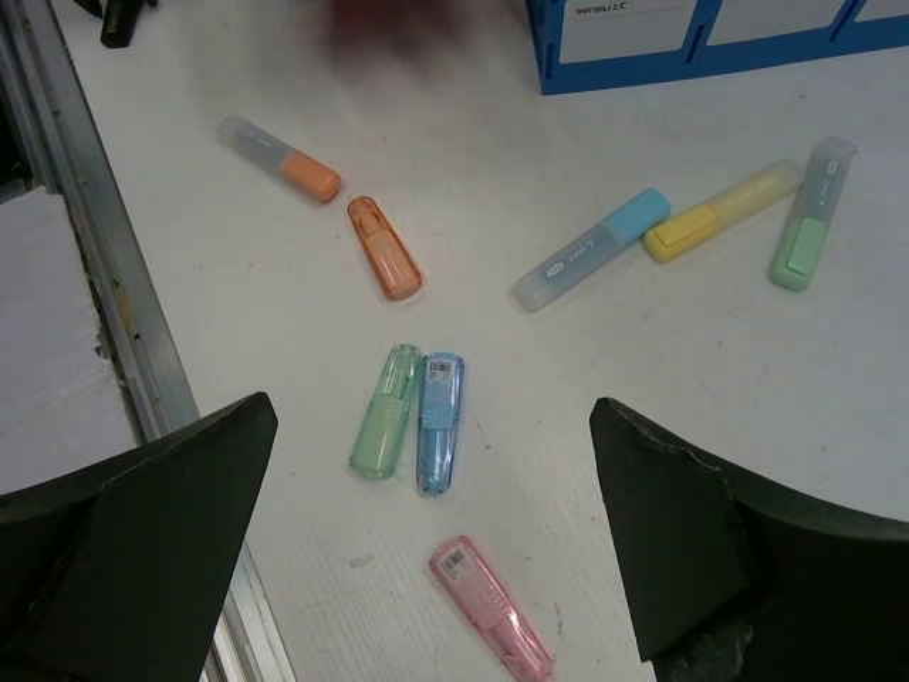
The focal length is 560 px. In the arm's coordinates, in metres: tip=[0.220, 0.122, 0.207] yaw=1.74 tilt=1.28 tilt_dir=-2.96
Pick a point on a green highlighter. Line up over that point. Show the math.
Green highlighter: pixel (385, 431)
Where the gripper would land: (465, 502)
Error right in the picture ≈ -0.047 m
Error up in the picture ≈ 0.039 m
Picture right, in the arm's axes = (cos(yaw), sin(yaw)) = (cos(1.74), sin(1.74)) = (-0.168, 0.986)
Picture up, in the arm's axes = (-sin(yaw), cos(yaw)) = (-0.986, -0.168)
Move = error right × picture right + error up × picture up = -0.047 × (-0.168, 0.986) + 0.039 × (-0.986, -0.168) = (-0.031, -0.053) m
Target = tip + move = (0.220, 0.122) + (-0.031, -0.053) = (0.189, 0.069) m
Length of the move = √((-0.031)² + (-0.053)²) = 0.061 m
Lined up before moving (within 0.02 m)? 0.061 ≥ 0.02, so no
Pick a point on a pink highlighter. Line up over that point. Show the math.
Pink highlighter: pixel (490, 608)
Where the gripper would land: (465, 502)
Error right in the picture ≈ 0.014 m
Error up in the picture ≈ -0.057 m
Picture right, in the arm's axes = (cos(yaw), sin(yaw)) = (cos(1.74), sin(1.74)) = (-0.168, 0.986)
Picture up, in the arm's axes = (-sin(yaw), cos(yaw)) = (-0.986, -0.168)
Move = error right × picture right + error up × picture up = 0.014 × (-0.168, 0.986) + (-0.057) × (-0.986, -0.168) = (0.054, 0.023) m
Target = tip + move = (0.220, 0.122) + (0.054, 0.023) = (0.274, 0.145) m
Length of the move = √(0.054² + 0.023²) = 0.059 m
Lined up before moving (within 0.02 m)? 0.059 ≥ 0.02, so no
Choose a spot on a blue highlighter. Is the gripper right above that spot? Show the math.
Blue highlighter: pixel (441, 422)
Where the gripper would land: (465, 502)
Error right in the picture ≈ -0.014 m
Error up in the picture ≈ 0.044 m
Picture right, in the arm's axes = (cos(yaw), sin(yaw)) = (cos(1.74), sin(1.74)) = (-0.168, 0.986)
Picture up, in the arm's axes = (-sin(yaw), cos(yaw)) = (-0.986, -0.168)
Move = error right × picture right + error up × picture up = -0.014 × (-0.168, 0.986) + 0.044 × (-0.986, -0.168) = (-0.041, -0.021) m
Target = tip + move = (0.220, 0.122) + (-0.041, -0.021) = (0.179, 0.101) m
Length of the move = √((-0.041)² + (-0.021)²) = 0.046 m
Lined up (within 0.02 m)? 0.046 ≥ 0.02, so no
